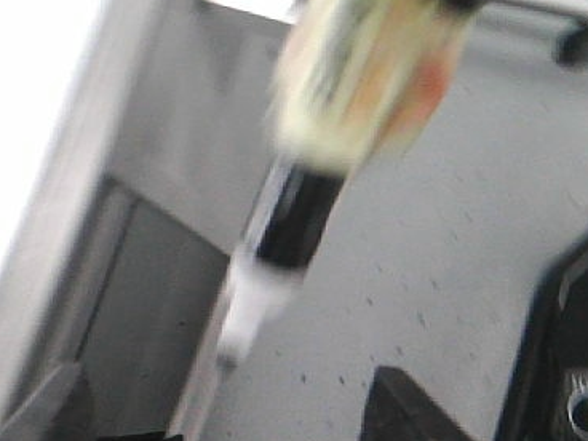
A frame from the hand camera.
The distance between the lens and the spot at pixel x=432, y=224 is 106cm.
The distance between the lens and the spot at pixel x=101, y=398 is 47cm.
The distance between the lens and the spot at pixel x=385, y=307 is 104cm.
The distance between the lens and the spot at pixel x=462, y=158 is 107cm.
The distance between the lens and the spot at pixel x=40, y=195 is 25cm.
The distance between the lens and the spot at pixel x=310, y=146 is 13cm.
